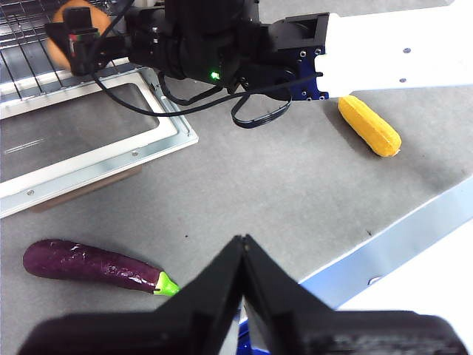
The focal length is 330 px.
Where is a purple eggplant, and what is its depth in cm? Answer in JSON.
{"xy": [89, 264], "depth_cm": 37.0}
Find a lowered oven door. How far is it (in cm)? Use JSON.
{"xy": [89, 140], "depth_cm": 47.2}
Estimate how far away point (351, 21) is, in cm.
28.4
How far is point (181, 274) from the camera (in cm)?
42.0
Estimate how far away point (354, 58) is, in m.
0.29
